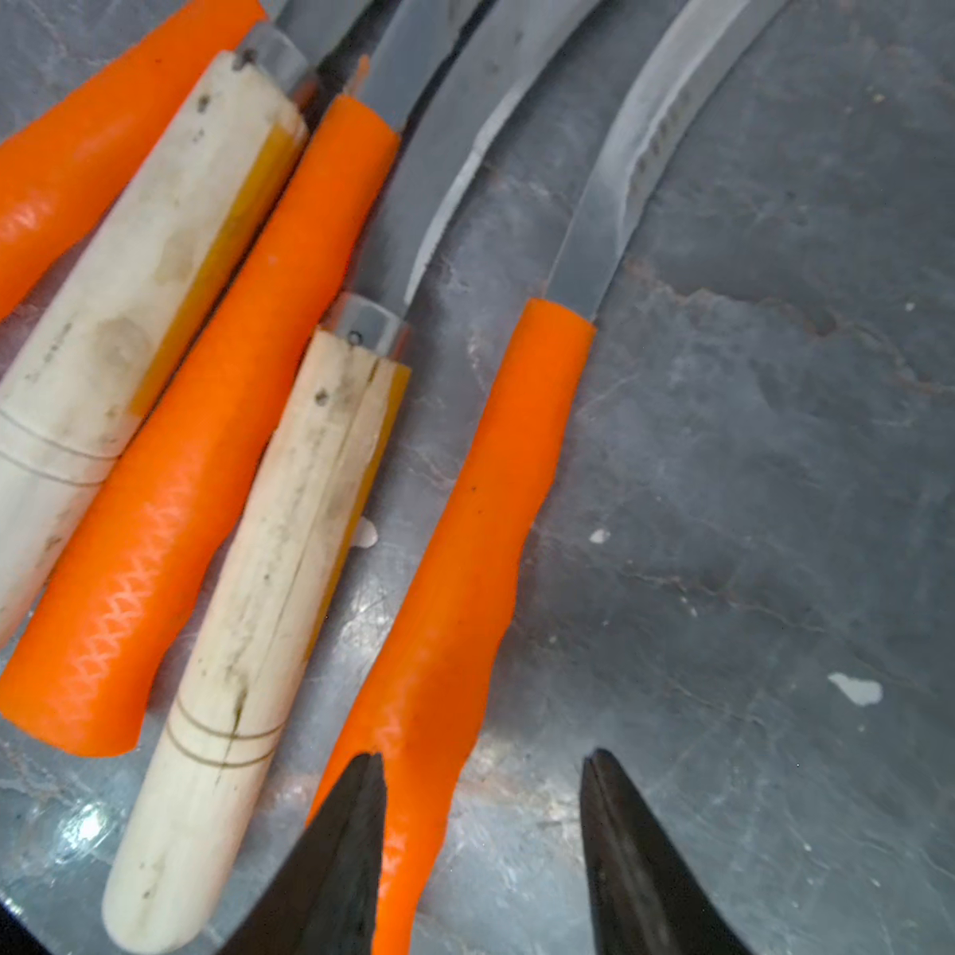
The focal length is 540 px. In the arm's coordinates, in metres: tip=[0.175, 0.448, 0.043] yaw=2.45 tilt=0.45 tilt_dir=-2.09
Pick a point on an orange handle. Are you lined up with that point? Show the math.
Orange handle: pixel (165, 512)
Spot straight below the gripper: (498, 705)
Error right in the picture ≈ -0.071 m
Error up in the picture ≈ 0.043 m
Picture right, in the arm's axes = (cos(yaw), sin(yaw)) = (cos(2.45), sin(2.45)) = (-0.770, 0.638)
Picture up, in the arm's axes = (-sin(yaw), cos(yaw)) = (-0.638, -0.770)
Move = error right × picture right + error up × picture up = -0.071 × (-0.770, 0.638) + 0.043 × (-0.638, -0.770) = (0.027, -0.078) m
Goal = tip + move = (0.175, 0.448) + (0.027, -0.078) = (0.202, 0.370) m
Distance to move = √(0.027² + (-0.078)²) = 0.083 m
Lined up (within 0.02 m)? 0.083 ≥ 0.02, so no
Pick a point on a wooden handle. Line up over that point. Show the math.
Wooden handle: pixel (229, 711)
Spot straight below the gripper: (498, 705)
Error right in the picture ≈ -0.055 m
Error up in the picture ≈ 0.005 m
Picture right, in the arm's axes = (cos(yaw), sin(yaw)) = (cos(2.45), sin(2.45)) = (-0.770, 0.638)
Picture up, in the arm's axes = (-sin(yaw), cos(yaw)) = (-0.638, -0.770)
Move = error right × picture right + error up × picture up = -0.055 × (-0.770, 0.638) + 0.005 × (-0.638, -0.770) = (0.039, -0.039) m
Goal = tip + move = (0.175, 0.448) + (0.039, -0.039) = (0.214, 0.409) m
Distance to move = √(0.039² + (-0.039)²) = 0.055 m
Lined up before the move (within 0.02 m)? 0.055 ≥ 0.02, so no
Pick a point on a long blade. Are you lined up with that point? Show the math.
Long blade: pixel (521, 34)
Spot straight below the gripper: (498, 705)
Error right in the picture ≈ 0.005 m
Error up in the picture ≈ 0.139 m
Picture right, in the arm's axes = (cos(yaw), sin(yaw)) = (cos(2.45), sin(2.45)) = (-0.770, 0.638)
Picture up, in the arm's axes = (-sin(yaw), cos(yaw)) = (-0.638, -0.770)
Move = error right × picture right + error up × picture up = 0.005 × (-0.770, 0.638) + 0.139 × (-0.638, -0.770) = (-0.093, -0.104) m
Goal = tip + move = (0.175, 0.448) + (-0.093, -0.104) = (0.082, 0.344) m
Distance to move = √((-0.093)² + (-0.104)²) = 0.140 m
Lined up (within 0.02 m)? 0.140 ≥ 0.02, so no
